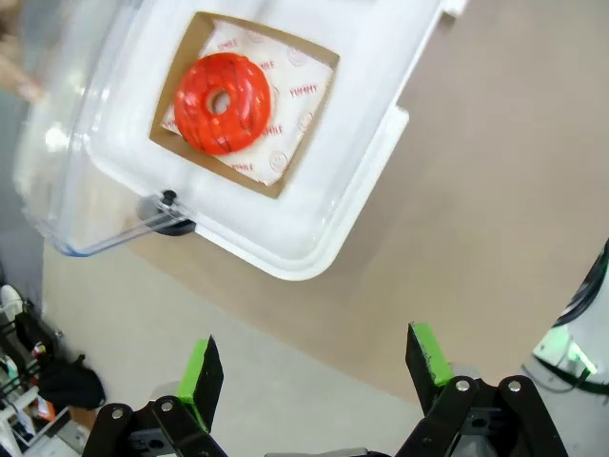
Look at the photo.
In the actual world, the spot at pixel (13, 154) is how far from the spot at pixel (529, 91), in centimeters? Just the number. 241.0
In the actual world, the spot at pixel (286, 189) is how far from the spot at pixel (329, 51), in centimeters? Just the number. 12.6
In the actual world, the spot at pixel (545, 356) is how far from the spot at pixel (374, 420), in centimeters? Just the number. 102.2
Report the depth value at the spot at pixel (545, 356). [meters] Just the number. 0.435
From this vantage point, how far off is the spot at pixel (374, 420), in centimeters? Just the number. 127.1
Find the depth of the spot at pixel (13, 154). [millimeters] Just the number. 1547
